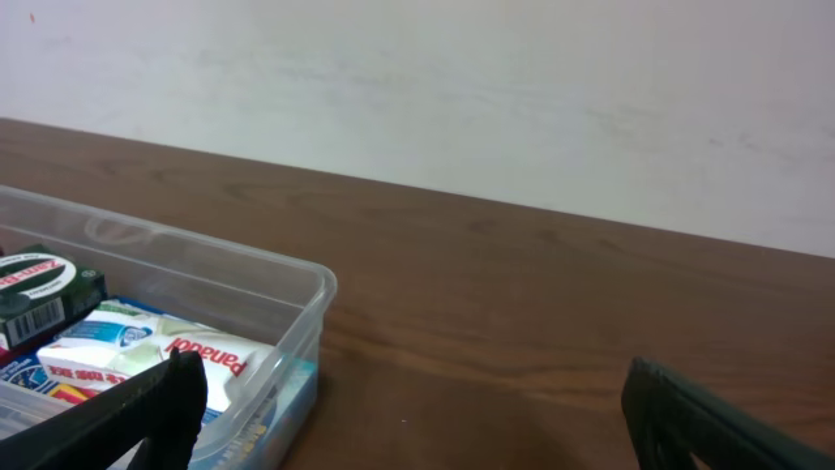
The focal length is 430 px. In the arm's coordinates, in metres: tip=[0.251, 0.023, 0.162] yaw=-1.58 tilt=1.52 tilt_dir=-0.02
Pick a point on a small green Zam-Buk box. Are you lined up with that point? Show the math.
Small green Zam-Buk box: at (54, 289)
Where the gripper would land if it went straight down: below the image
Error right in the image ≈ -0.227 m
Error up in the image ≈ 0.154 m
Image right, in the arm's axes = (cos(yaw), sin(yaw)) = (cos(-1.58), sin(-1.58)) = (-0.009, -1.000)
Image up, in the arm's axes = (-sin(yaw), cos(yaw)) = (1.000, -0.009)
Move = error right × image right + error up × image up = -0.227 × (-0.009, -1.000) + 0.154 × (1.000, -0.009) = (0.156, 0.226) m
Target = tip + move = (0.251, 0.023) + (0.156, 0.226) = (0.407, 0.249) m
Length of the move = √(0.156² + 0.226²) = 0.275 m
Lined up (within 0.02 m)? 0.275 ≥ 0.02, so no
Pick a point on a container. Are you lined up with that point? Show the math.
Container: at (230, 286)
Where the gripper would land if it went straight down: below the image
Error right in the image ≈ -0.121 m
Error up in the image ≈ 0.172 m
Image right, in the arm's axes = (cos(yaw), sin(yaw)) = (cos(-1.58), sin(-1.58)) = (-0.009, -1.000)
Image up, in the arm's axes = (-sin(yaw), cos(yaw)) = (1.000, -0.009)
Move = error right × image right + error up × image up = -0.121 × (-0.009, -1.000) + 0.172 × (1.000, -0.009) = (0.173, 0.119) m
Target = tip + move = (0.251, 0.023) + (0.173, 0.119) = (0.424, 0.142) m
Length of the move = √(0.173² + 0.119²) = 0.210 m
Lined up (within 0.02 m)? 0.210 ≥ 0.02, so no
